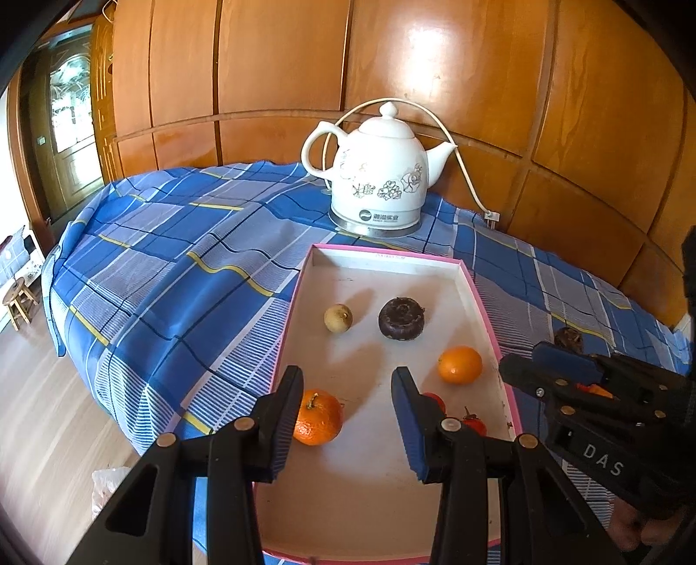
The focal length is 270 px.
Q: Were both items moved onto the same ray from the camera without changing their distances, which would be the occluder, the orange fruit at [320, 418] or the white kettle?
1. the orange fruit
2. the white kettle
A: 1
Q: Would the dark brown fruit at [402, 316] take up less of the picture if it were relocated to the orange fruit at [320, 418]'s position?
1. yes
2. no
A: 2
